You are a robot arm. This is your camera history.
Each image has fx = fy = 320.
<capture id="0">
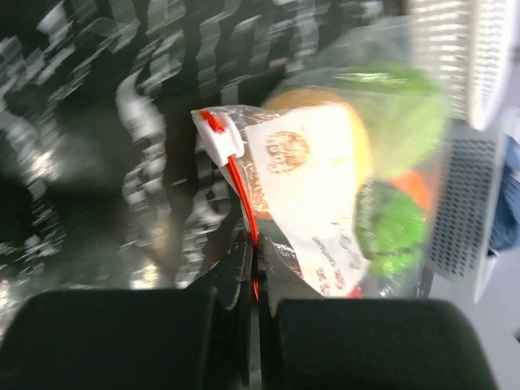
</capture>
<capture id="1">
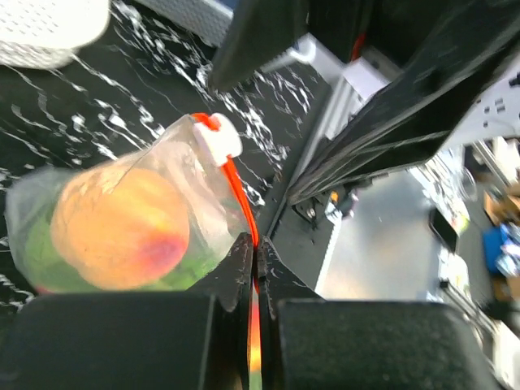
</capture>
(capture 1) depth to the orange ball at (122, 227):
16 cm
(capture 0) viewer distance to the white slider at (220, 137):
13 cm
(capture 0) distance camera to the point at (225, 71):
20 cm
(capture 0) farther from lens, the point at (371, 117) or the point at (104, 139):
the point at (371, 117)
